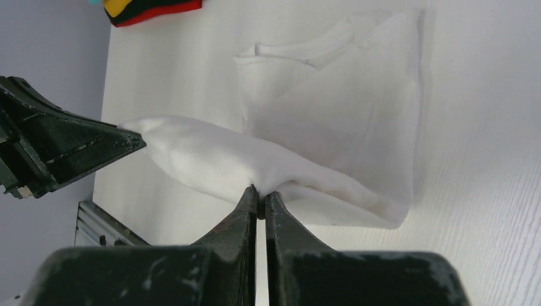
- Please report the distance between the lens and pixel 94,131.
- approximately 24.9 cm
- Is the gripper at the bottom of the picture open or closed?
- Closed
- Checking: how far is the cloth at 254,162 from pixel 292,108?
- approximately 23.2 cm
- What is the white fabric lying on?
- A pale, flat surface
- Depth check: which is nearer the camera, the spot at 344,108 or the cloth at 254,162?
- the cloth
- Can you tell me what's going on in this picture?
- Two black grippers, one at the bottom and one at the left, are holding a piece of white fabric over a pale surface, with part of a colourful striped item at the top left.
